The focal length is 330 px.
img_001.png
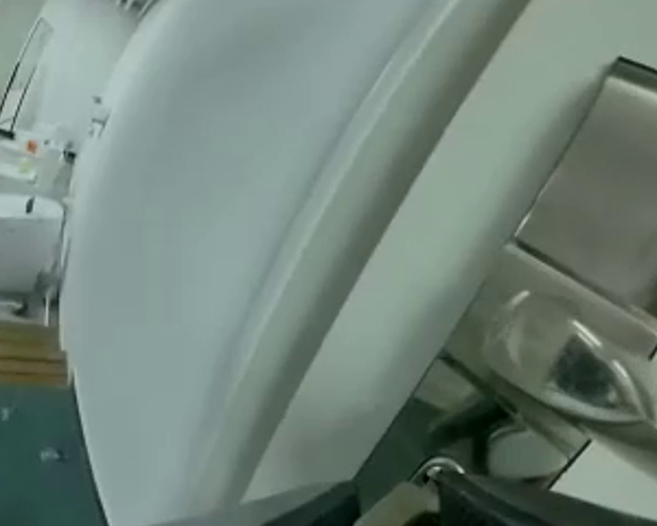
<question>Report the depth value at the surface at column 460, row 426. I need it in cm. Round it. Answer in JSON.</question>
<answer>{"result_cm": 11}</answer>
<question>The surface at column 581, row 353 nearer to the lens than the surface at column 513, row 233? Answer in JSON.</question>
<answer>{"result": true}</answer>
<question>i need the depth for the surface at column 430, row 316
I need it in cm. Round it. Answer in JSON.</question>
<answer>{"result_cm": 14}</answer>
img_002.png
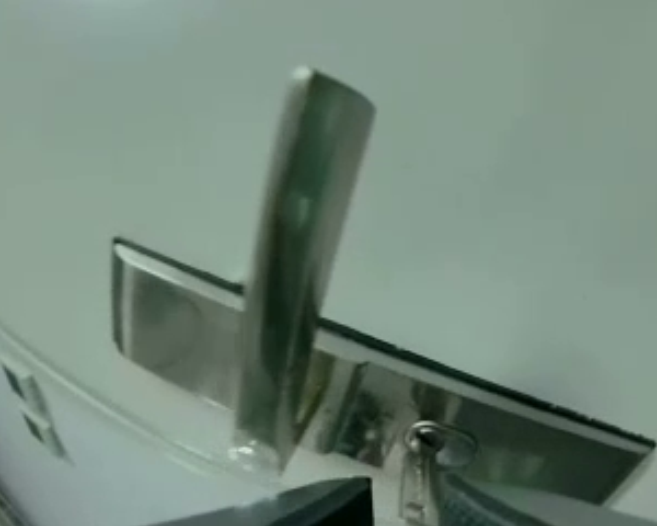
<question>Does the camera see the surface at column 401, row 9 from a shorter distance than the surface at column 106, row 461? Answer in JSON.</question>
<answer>{"result": true}</answer>
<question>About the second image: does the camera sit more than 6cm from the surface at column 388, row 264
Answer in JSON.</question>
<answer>{"result": true}</answer>
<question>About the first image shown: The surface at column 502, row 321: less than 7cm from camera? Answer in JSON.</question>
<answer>{"result": false}</answer>
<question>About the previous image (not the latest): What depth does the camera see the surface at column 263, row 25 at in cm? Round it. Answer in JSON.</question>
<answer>{"result_cm": 56}</answer>
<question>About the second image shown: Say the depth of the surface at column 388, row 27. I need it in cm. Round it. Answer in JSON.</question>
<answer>{"result_cm": 13}</answer>
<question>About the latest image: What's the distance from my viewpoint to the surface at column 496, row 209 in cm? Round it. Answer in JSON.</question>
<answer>{"result_cm": 13}</answer>
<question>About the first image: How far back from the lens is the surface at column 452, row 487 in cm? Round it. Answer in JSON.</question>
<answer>{"result_cm": 8}</answer>
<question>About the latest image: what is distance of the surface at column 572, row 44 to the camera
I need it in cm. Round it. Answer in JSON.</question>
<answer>{"result_cm": 10}</answer>
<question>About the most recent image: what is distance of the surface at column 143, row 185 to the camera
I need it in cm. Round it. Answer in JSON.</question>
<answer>{"result_cm": 18}</answer>
